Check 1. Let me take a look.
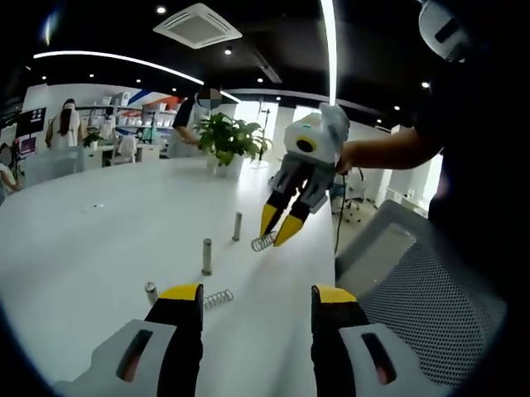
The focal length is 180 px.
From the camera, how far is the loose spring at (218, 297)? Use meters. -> 0.2 m.
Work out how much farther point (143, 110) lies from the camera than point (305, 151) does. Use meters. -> 2.4 m.
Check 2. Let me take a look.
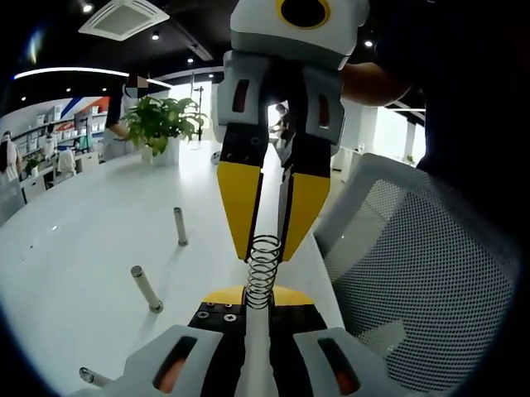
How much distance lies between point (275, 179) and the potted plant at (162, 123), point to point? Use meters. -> 0.5 m.
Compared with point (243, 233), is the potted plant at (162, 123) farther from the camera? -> Yes.
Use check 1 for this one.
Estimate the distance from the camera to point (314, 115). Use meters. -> 0.2 m.
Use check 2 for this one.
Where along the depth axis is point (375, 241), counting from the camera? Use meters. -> 0.2 m.
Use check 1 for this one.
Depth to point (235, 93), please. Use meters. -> 4.7 m.
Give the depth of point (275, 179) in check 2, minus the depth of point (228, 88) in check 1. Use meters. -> -3.7 m.
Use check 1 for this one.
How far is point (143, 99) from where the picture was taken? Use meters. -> 3.4 m.
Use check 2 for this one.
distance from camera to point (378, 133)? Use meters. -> 3.5 m.
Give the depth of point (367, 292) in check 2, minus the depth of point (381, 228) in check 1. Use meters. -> -0.1 m.
